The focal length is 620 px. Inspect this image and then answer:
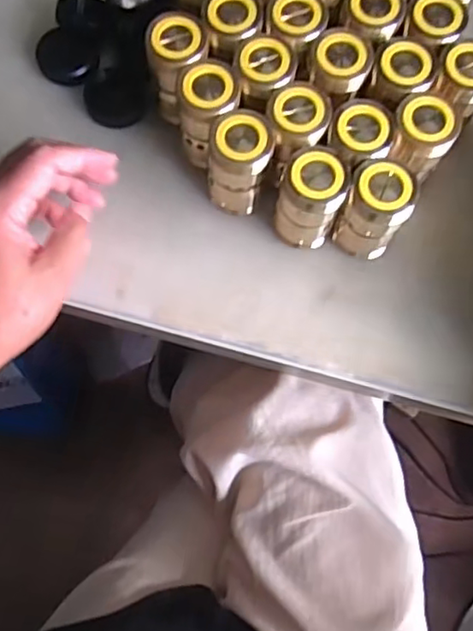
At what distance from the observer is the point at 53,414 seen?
42.92 inches

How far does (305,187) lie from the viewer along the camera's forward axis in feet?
1.217

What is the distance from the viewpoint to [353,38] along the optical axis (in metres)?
0.393

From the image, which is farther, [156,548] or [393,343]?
[156,548]

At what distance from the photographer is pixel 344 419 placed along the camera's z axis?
1.494 ft

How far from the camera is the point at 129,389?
1082mm

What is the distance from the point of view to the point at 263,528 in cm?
46.3

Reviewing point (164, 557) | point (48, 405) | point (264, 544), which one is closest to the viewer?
point (264, 544)

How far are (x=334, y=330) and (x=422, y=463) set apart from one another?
81.5 cm

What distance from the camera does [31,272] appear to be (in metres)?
0.340

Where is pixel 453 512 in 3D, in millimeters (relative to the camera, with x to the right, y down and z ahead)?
(385, 349, 1109)

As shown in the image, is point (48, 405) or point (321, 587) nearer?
point (321, 587)

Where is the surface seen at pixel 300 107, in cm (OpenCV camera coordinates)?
(4.0, -12.9, 38.2)

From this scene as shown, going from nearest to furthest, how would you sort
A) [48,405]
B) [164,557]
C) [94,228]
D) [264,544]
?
[94,228] < [264,544] < [164,557] < [48,405]

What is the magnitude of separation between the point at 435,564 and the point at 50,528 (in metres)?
0.683

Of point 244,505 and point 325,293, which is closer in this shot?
point 325,293

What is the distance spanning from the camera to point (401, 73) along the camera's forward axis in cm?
39.6

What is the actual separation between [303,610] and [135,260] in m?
0.265

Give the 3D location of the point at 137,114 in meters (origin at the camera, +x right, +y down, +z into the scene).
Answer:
(-0.074, -0.149, 0.455)

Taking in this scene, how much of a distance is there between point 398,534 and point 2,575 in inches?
33.47

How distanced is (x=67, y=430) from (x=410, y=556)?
769 mm

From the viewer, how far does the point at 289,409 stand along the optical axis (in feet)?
1.503

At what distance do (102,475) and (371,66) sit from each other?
87.6 cm
